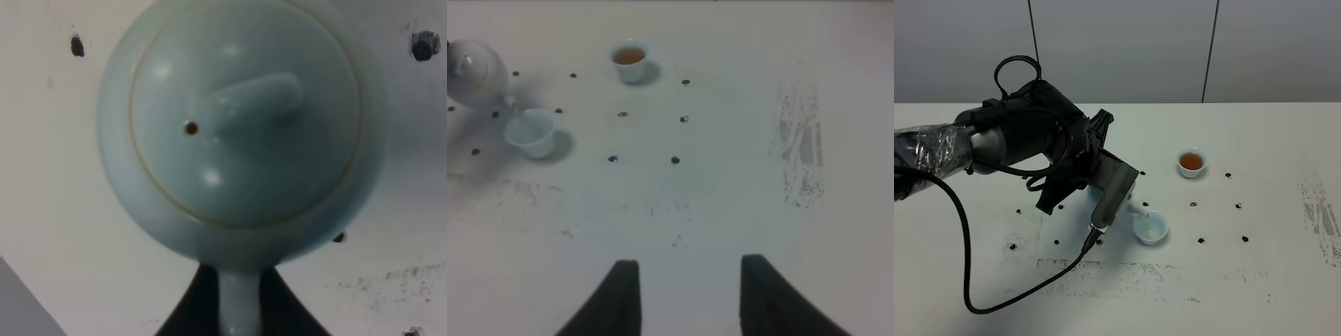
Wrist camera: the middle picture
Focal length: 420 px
fingertip plane to the teapot at (474, 74) - 14.0in
fingertip-to-teapot at (474, 74) lateral offset - left: 8.3in
